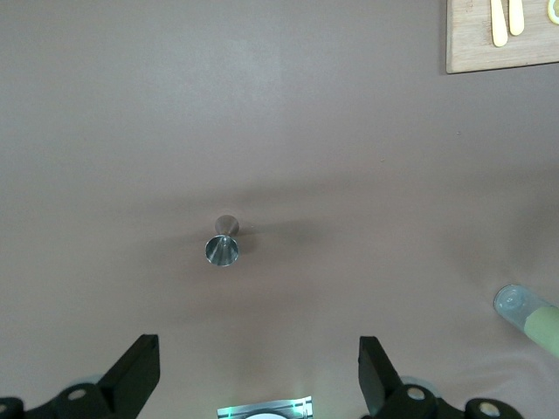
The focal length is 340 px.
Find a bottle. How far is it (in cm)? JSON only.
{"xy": [534, 316], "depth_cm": 60.2}
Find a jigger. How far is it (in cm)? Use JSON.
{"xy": [222, 249], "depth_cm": 48.6}
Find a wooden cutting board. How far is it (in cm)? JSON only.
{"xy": [472, 51], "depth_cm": 52.9}
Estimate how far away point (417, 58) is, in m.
0.540
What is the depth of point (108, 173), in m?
0.543
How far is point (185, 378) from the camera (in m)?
0.663
